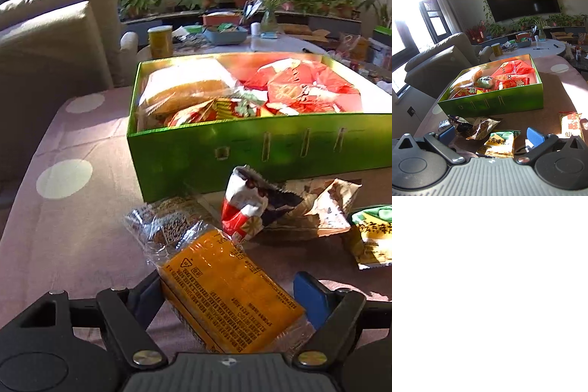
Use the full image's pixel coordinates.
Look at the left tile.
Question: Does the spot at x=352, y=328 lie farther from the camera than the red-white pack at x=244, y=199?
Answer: no

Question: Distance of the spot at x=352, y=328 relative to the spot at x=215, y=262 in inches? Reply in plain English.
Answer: The actual distance between the spot at x=215, y=262 and the spot at x=352, y=328 is close to 2.8 inches.

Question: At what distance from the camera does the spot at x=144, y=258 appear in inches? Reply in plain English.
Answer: The spot at x=144, y=258 lies at roughly 7.9 inches from the camera.

